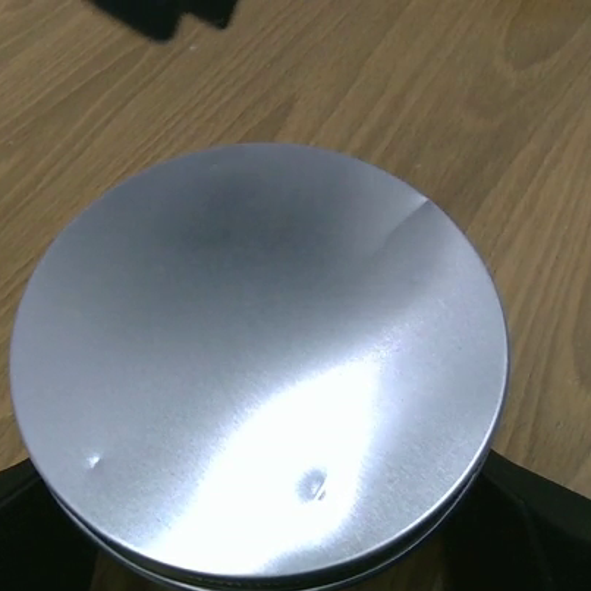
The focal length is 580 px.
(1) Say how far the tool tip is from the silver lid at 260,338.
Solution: approximately 2.4 inches
